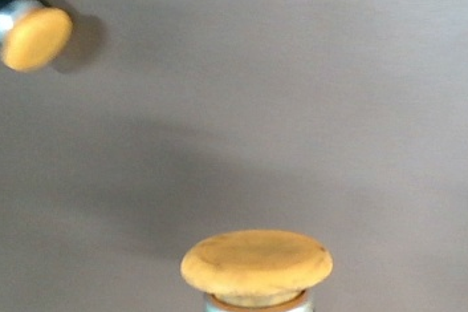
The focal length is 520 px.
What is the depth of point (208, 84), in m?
0.274
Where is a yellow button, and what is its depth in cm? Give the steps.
Location: (40, 36)
Edges: (9, 66), (64, 10)
Size in the image = √((64 - 9)² + (66 - 10)²) = 78 px
Real size ≈ 3.8 cm
Distance from the camera = focal length × real size / size in the image = 520 × 3.8 / 78 = 25.3 cm
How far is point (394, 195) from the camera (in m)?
0.285
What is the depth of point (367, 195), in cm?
28.7
